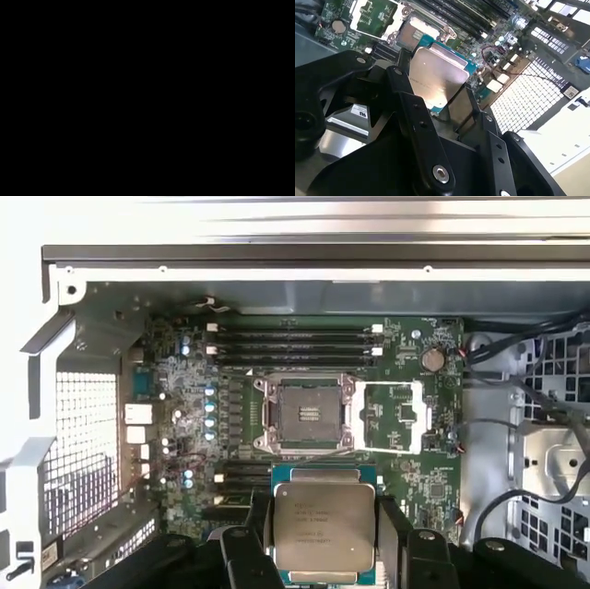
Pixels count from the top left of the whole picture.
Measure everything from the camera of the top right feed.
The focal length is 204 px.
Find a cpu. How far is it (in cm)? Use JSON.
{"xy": [436, 75], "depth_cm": 13.5}
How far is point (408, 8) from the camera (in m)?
0.300
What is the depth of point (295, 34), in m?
0.312
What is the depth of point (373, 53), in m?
0.338
